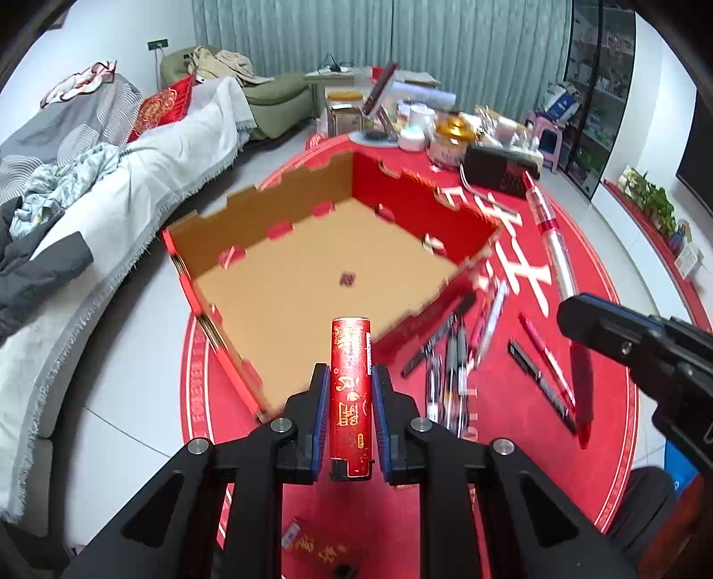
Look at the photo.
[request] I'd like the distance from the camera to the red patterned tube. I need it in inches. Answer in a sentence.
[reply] It's 4.5 inches away.
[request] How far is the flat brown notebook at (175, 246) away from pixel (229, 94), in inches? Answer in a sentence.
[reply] I don't see any flat brown notebook in this image.
